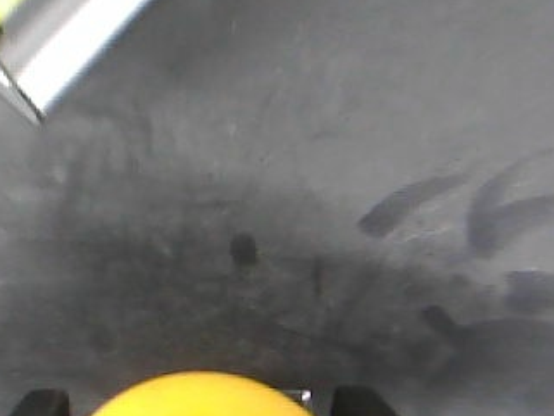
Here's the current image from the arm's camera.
Could you work out the distance between the surface at (102, 61) and the surface at (188, 95)? A rough figure will do. around 21 mm
Is the surface at (370, 85) less than 250 mm out from the lens? Reply YES or NO. YES
the depth at the surface at (327, 164)? A rough figure will do. around 189 mm
If you measured straight from the surface at (81, 126) to the surface at (261, 69) with a ruler, what would you get? A rough figure will do. around 42 mm
If I'm looking through this camera, how far away is the surface at (102, 61)? A rough figure will do. around 188 mm
Estimate how far the surface at (370, 85) lies from the surface at (535, 37) in the physical scene. A rough figure will do. around 39 mm
Report the depth value at the surface at (261, 69). A rough figure will do. around 192 mm
Camera distance of the surface at (535, 37)? A rough figure will do. around 199 mm
